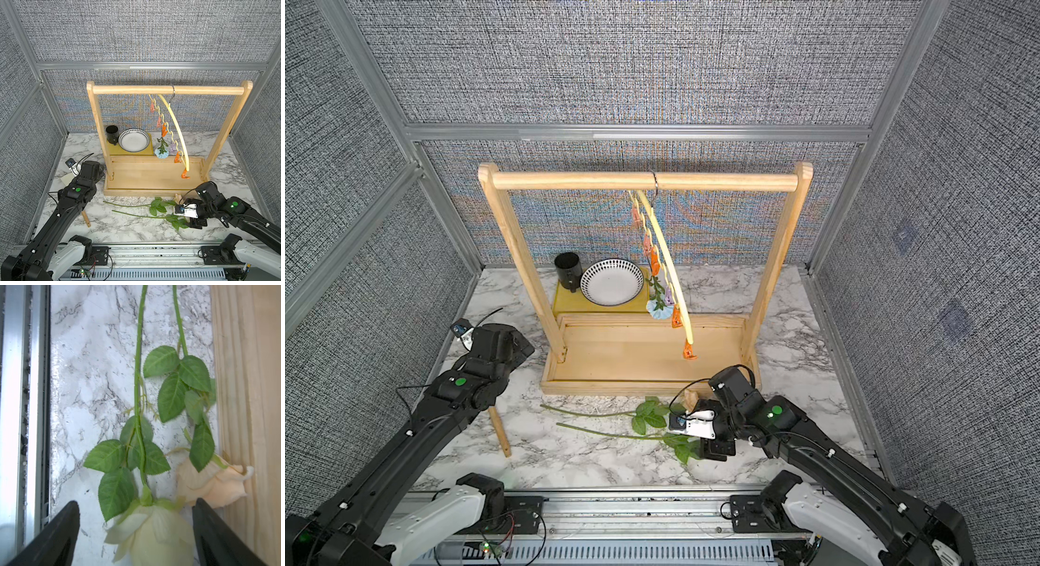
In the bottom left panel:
- tip-to-metal rail located at (11, 406) offset (millimeters): 141 left, 23 up and 101 forward
